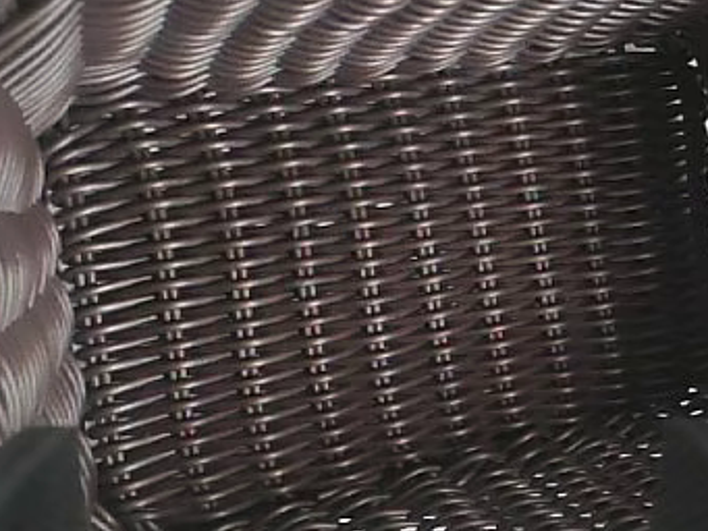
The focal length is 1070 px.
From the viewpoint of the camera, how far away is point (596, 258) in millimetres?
356

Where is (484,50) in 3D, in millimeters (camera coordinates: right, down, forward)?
(39, -64, 316)

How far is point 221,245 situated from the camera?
1.006 ft

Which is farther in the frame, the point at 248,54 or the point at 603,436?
the point at 603,436

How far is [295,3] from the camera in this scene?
9.49 inches

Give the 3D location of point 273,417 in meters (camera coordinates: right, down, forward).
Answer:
(-0.024, 0.045, 0.315)

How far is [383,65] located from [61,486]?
0.216 meters

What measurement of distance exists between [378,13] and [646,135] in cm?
14.1

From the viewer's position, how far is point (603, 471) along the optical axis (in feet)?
1.090

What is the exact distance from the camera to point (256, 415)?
31.4 centimetres

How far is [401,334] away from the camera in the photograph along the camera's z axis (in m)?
0.330

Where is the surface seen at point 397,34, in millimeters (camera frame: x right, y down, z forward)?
(11, -61, 281)

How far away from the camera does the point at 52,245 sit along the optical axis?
28.0 centimetres

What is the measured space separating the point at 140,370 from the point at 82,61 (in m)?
0.090

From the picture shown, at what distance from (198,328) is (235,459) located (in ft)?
0.131

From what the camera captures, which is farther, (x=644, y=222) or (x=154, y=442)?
(x=644, y=222)

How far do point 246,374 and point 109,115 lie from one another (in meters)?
0.083

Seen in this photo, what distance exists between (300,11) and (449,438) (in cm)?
15.1

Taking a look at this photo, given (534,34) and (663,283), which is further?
(663,283)

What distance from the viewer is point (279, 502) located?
31.7 cm

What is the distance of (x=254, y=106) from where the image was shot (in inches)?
12.18
